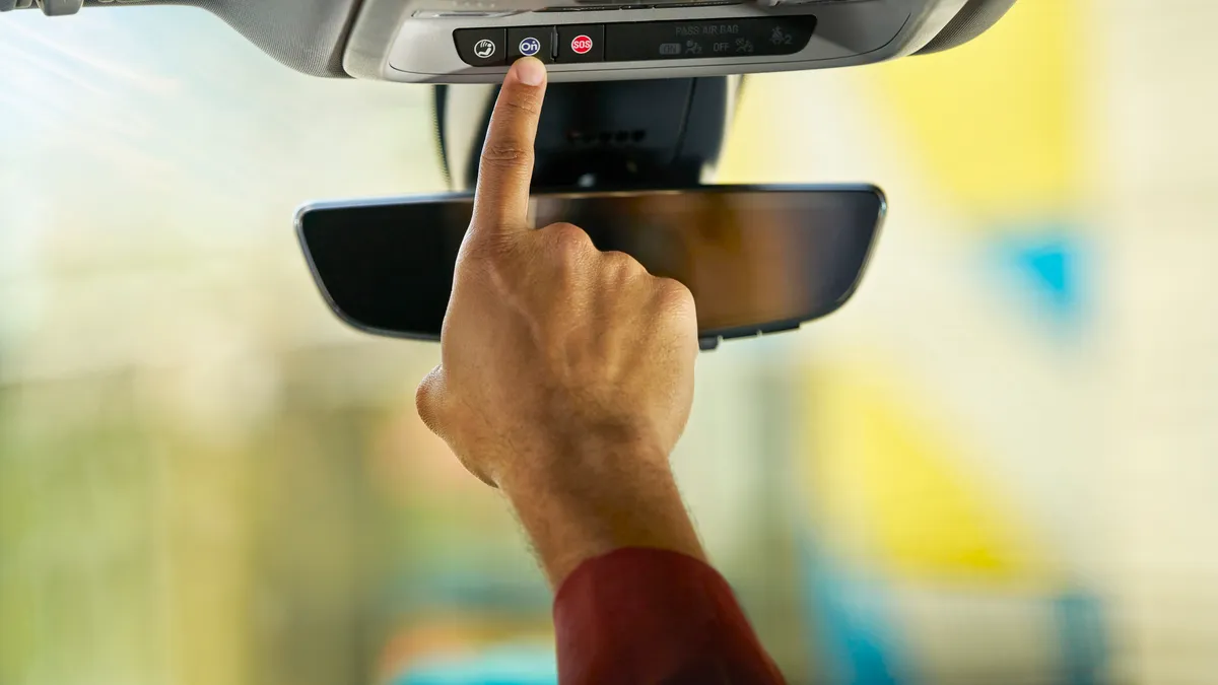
The rearview mirror and the button panel at 638,42: which is further from the camera? Use a full sentence. Answer: Checking the rearview mirror against the button panel at 638,42, the farther from the camera turns out to be the rearview mirror.
Give me the longest visible dimension of the mirror mount. Use a full sentence. Answer: Lengthwise, the mirror mount comes in at around 13.6 centimetres.
Let me know the length of the button panel at 638,42. Use a full sentence. Answer: The longest measurement of the button panel at 638,42 is around 13.2 centimetres.
Can u tell how long the rearview mirror is
Use a full sentence. Answer: Based on the photo, the length of the rearview mirror is estimated at 24.9 centimetres.
What is the direct line distance between the mirror mount at 602,133 and the rearview mirror at 657,229? Reply in plain English. Answer: Straight-line distance, the mirror mount at 602,133 to the rearview mirror at 657,229: 6.9 centimetres.
